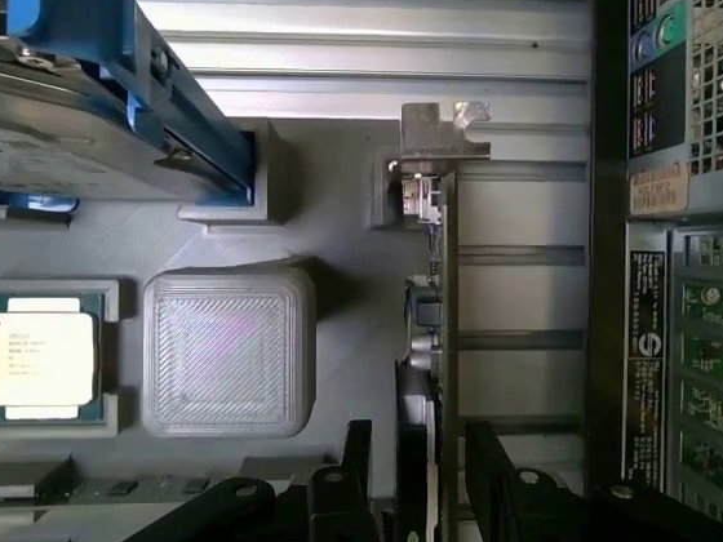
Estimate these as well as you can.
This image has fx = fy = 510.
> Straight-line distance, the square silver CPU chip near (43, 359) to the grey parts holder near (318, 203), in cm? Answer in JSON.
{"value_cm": 12.8}
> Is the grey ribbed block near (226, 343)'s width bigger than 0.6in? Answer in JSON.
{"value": true}
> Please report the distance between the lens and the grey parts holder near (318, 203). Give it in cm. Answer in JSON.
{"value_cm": 22.7}
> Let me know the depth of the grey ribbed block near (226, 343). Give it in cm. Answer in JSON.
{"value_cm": 8.4}
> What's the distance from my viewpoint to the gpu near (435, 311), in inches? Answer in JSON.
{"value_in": 6.1}
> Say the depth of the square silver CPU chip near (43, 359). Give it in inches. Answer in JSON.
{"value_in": 7.9}
